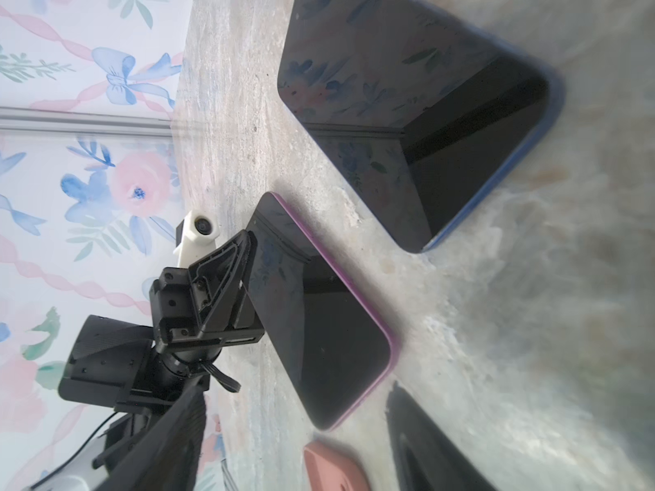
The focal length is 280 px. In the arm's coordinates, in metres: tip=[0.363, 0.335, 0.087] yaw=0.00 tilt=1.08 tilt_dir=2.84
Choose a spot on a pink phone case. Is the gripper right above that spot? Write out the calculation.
Pink phone case: pixel (290, 212)
Spot straight below the gripper: (421, 345)
Error right in the image ≈ -0.109 m
Error up in the image ≈ 0.051 m
Image right, in the arm's axes = (cos(yaw), sin(yaw)) = (cos(0.00), sin(0.00)) = (1.000, 0.000)
Image up, in the arm's axes = (-sin(yaw), cos(yaw)) = (0.000, 1.000)
Move = error right × image right + error up × image up = -0.109 × (1.000, 0.000) + 0.051 × (0.000, 1.000) = (-0.109, 0.051) m
Target = tip + move = (0.363, 0.335) + (-0.109, 0.051) = (0.254, 0.386) m
Distance to move = √((-0.109)² + 0.051²) = 0.120 m
Lined up (within 0.02 m)? 0.120 ≥ 0.02, so no
